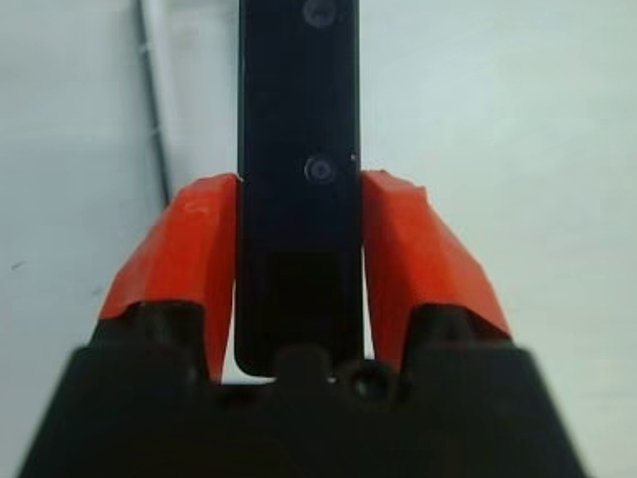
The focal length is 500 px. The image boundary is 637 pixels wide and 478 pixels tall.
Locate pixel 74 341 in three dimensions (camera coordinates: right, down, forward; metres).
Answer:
(-0.093, 0.039, 0.186)

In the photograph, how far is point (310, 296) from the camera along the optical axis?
0.371 ft

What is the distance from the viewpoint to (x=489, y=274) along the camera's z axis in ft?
0.671

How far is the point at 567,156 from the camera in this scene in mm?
211

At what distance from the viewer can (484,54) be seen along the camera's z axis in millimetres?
211

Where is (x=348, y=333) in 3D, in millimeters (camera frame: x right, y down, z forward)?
(7, 21, 112)

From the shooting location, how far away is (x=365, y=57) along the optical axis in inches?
8.08

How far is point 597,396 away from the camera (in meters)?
0.206

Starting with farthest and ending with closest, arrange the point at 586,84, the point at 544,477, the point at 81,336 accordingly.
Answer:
the point at 586,84, the point at 81,336, the point at 544,477

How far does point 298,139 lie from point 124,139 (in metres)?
0.108

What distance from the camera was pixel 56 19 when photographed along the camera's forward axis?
194 millimetres

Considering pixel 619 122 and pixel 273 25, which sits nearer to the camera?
pixel 273 25

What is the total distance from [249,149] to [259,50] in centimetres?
2.3

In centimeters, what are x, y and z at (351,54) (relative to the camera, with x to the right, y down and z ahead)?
(0.8, -4.2, 11.4)

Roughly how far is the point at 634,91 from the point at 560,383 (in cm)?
12.7

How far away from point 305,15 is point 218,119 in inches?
3.42

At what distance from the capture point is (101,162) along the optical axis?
0.192m

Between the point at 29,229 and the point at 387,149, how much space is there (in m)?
0.144

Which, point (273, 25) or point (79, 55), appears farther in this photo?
point (79, 55)

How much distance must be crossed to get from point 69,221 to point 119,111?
0.048 meters

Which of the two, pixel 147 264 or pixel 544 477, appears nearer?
pixel 544 477

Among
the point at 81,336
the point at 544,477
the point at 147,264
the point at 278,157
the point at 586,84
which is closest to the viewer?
the point at 544,477

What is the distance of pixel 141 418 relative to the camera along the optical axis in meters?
0.053
